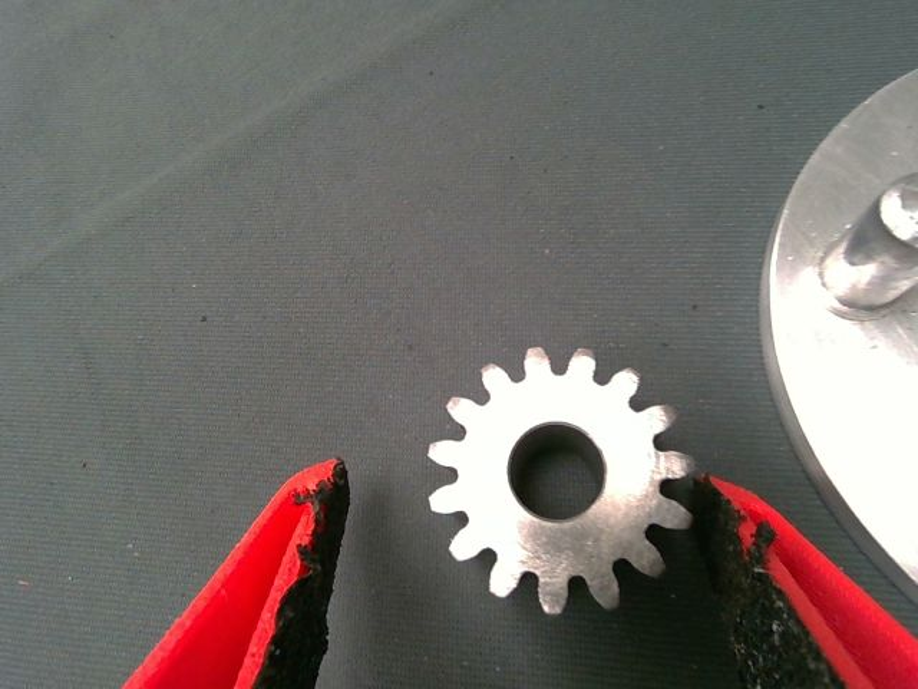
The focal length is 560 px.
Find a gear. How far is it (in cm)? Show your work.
Position in the image: (578, 546)
Opposite edges: (560, 375), (560, 612)
Span in the image = 612 - 375 = 237 px
Physical span: about 3.6 cm
Depth = focal length * physical span / span in the image = 560 * 3.6 / 237 = 8.5 cm
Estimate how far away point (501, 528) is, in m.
0.085
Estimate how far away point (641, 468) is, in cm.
8.4
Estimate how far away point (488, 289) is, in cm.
12.5
